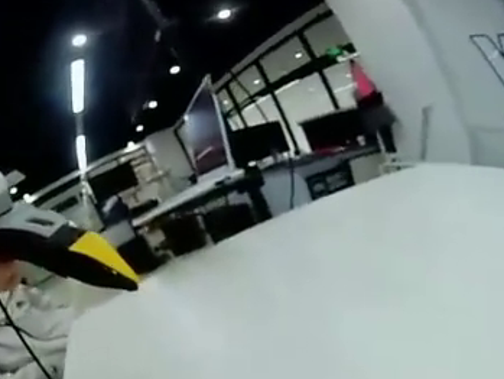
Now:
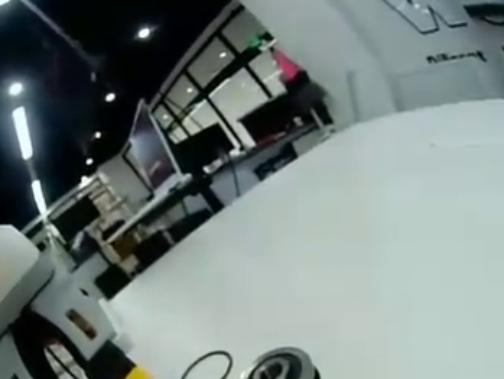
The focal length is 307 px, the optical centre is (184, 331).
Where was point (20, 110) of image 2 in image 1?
[80, 62]
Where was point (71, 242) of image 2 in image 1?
[103, 203]
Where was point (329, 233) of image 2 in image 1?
[409, 317]
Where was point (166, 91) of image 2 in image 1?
[235, 75]
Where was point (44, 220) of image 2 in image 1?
[81, 176]
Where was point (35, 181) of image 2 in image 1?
[80, 136]
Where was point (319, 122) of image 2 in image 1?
[382, 147]
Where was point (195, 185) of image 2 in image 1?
[243, 183]
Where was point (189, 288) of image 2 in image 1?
[213, 325]
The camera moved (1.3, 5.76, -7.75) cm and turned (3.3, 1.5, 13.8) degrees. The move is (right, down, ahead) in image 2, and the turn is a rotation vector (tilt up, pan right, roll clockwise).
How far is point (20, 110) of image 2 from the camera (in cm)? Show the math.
Same point in image 1: (80, 62)
Lens distortion: too large to triangulate
Depth by eye ≈ 191.9 cm
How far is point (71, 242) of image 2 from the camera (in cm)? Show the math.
Same point in image 1: (103, 203)
Lens distortion: too large to triangulate
Depth by eye ≈ 318.6 cm
